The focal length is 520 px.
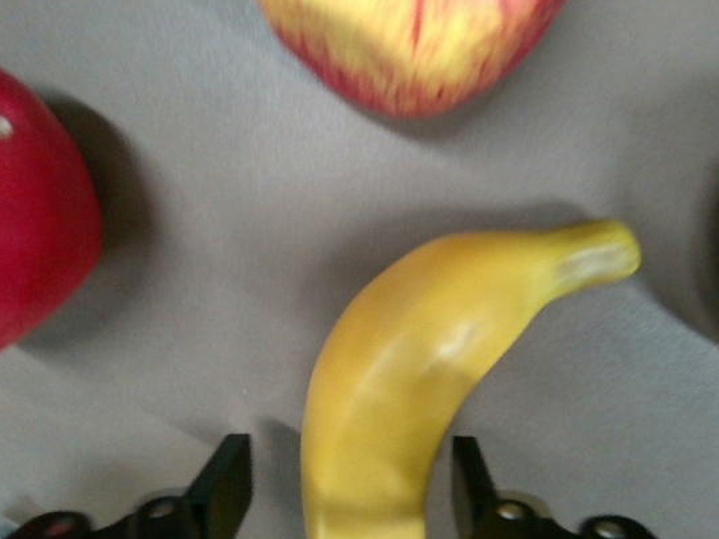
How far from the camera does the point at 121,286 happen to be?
0.541 ft

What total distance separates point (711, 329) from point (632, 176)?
5.2cm

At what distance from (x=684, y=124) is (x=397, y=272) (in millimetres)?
90

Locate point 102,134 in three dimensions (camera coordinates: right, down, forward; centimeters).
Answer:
(-7.6, -4.0, 15.7)

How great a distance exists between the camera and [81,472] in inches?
7.06

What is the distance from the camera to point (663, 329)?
0.149m

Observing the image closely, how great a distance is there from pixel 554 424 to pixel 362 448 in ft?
0.235

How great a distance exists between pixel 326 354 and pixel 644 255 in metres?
0.095

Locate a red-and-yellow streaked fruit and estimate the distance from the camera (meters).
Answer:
(412, 23), 0.085 meters

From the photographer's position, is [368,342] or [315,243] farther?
[315,243]

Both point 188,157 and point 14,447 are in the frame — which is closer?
point 188,157

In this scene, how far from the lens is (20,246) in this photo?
0.114 meters

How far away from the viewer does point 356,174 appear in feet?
0.497

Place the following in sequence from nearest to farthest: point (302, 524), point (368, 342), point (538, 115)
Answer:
point (368, 342) → point (538, 115) → point (302, 524)

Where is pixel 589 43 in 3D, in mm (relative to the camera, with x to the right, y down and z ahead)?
(62, -61, 138)

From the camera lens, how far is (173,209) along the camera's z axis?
159mm

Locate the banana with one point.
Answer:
(405, 382)

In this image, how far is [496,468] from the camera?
0.163m

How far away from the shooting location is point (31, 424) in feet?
0.584
